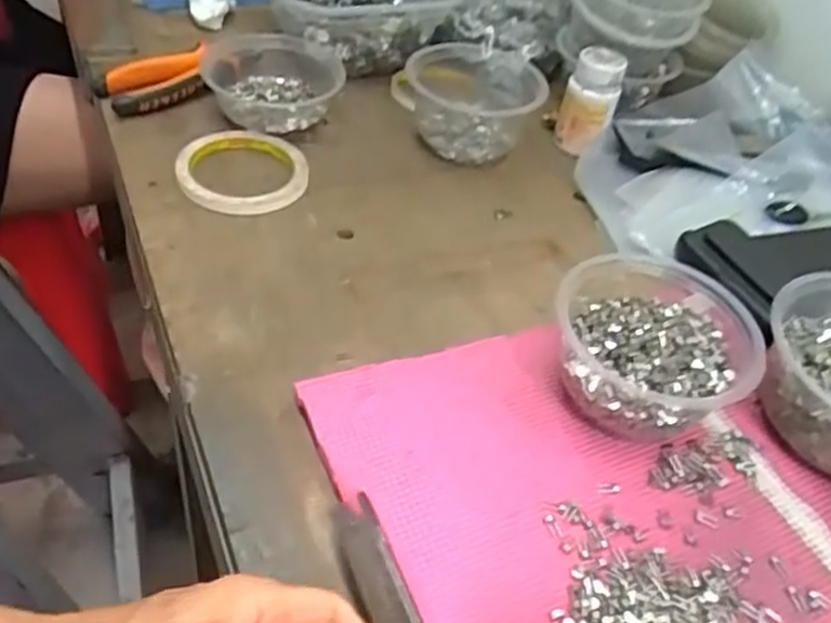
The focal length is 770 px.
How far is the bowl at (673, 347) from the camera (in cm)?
46.1
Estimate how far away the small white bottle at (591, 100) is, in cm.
66.4
